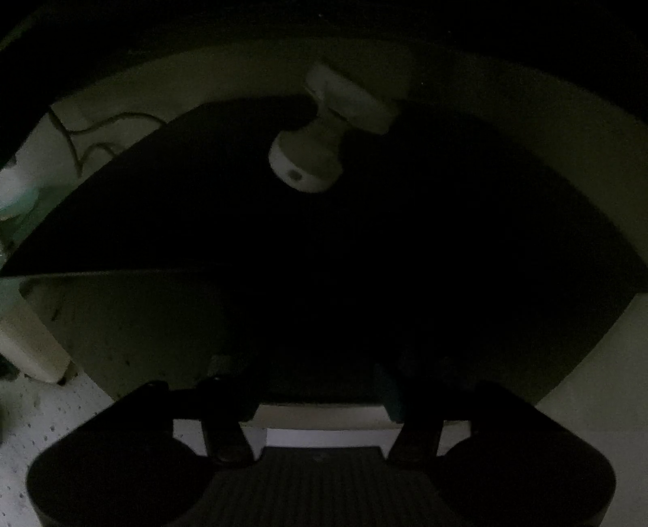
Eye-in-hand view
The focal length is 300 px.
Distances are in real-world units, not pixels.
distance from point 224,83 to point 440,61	0.318 metres
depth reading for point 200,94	0.364 metres
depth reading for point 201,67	0.328 metres
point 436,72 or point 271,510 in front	Point 271,510
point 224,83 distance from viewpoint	0.354 metres
